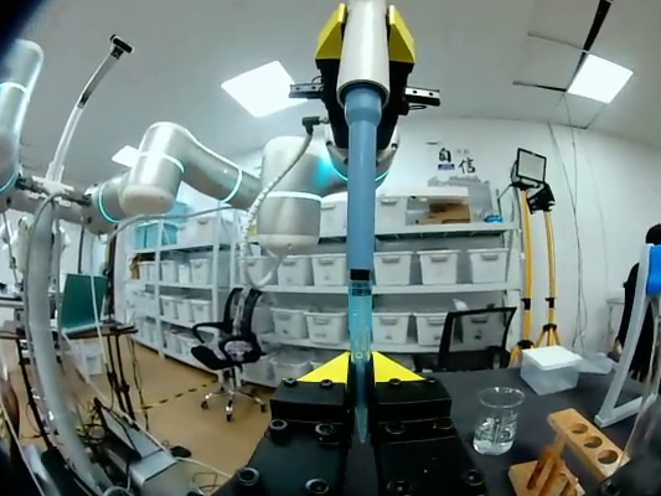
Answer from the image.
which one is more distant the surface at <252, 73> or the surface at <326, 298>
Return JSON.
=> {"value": "surface at <326, 298>"}
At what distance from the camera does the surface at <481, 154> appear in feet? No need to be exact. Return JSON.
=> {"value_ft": 7}
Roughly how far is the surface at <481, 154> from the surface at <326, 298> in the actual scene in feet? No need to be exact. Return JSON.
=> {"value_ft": 7}
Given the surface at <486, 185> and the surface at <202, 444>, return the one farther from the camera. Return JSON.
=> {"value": "surface at <486, 185>"}
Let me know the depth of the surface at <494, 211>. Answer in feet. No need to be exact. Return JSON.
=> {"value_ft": 6}
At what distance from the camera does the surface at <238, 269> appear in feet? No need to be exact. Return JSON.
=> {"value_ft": 8}
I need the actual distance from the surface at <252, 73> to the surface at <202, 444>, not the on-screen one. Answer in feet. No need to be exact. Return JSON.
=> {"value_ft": 9}
